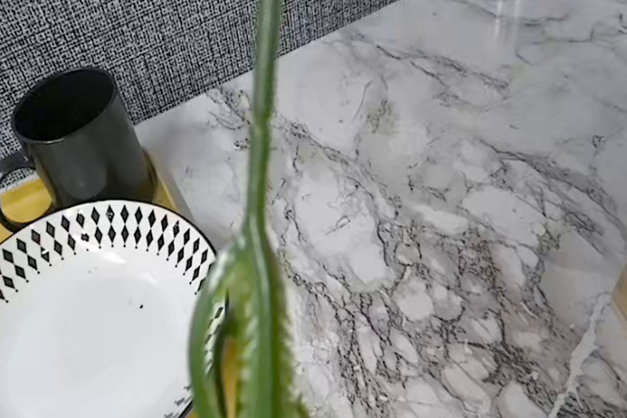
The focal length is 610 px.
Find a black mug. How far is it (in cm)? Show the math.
Position in the image: (84, 143)
Edge pixels: (45, 79), (74, 204)
Apparent size = sqrt((74 - 45)^2 + (204 - 79)^2) = 128 px
Actual size: about 9.7 cm
Distance from the camera = focal length * actual size / apparent size = 610 * 9.7 / 128 = 46.2 cm
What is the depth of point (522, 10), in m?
0.583
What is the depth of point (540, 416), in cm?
35.1
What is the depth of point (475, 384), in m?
0.369
